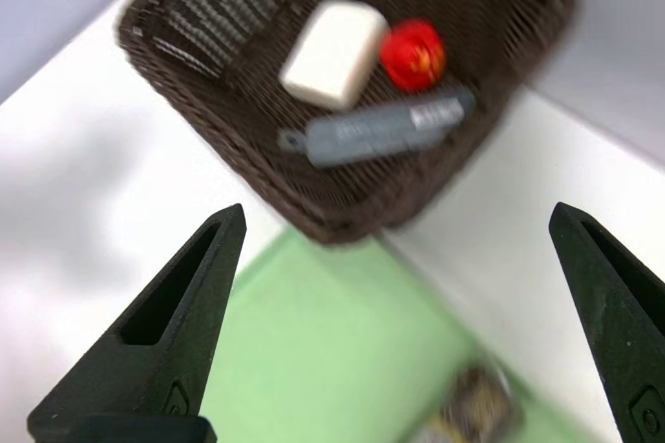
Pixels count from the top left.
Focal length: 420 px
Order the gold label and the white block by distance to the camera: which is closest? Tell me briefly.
Closer: the gold label

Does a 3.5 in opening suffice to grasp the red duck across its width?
yes

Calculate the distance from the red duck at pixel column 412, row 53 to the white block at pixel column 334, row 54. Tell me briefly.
Close to 2.4 in.

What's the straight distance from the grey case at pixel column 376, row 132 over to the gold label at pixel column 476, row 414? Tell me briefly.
It's about 7.7 in.

